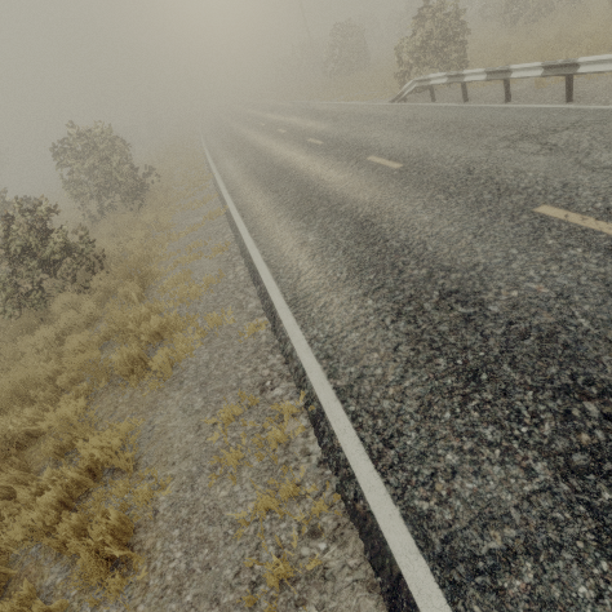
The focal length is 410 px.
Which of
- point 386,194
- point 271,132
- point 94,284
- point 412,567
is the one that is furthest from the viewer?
point 271,132

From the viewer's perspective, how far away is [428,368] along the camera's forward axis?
3.88 metres

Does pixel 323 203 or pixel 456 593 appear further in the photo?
pixel 323 203

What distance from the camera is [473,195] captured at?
656 centimetres

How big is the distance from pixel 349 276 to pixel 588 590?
174 inches

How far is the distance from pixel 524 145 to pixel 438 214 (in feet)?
8.87

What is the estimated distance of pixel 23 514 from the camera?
4.08m

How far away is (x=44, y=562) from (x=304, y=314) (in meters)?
3.85

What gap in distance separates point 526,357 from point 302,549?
8.05ft

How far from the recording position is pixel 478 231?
5576 mm

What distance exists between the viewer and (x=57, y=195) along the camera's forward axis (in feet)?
114

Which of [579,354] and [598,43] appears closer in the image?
[579,354]

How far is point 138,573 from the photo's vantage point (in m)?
3.39

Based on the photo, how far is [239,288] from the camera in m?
7.46

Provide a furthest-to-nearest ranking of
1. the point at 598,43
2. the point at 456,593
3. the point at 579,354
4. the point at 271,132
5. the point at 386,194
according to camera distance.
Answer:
the point at 271,132 → the point at 598,43 → the point at 386,194 → the point at 579,354 → the point at 456,593

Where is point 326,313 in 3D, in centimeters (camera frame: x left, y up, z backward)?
(-27, -11, -542)

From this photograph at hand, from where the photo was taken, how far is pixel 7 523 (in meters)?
4.63

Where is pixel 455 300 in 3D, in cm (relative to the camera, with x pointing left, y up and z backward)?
(-166, 5, -456)

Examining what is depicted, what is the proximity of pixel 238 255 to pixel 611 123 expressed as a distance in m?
7.18

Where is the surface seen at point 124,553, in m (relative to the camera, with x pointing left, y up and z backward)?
(1.49, -2.04, -3.30)

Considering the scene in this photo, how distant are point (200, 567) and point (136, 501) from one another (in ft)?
3.58

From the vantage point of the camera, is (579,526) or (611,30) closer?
(579,526)

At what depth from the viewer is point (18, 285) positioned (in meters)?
10.5
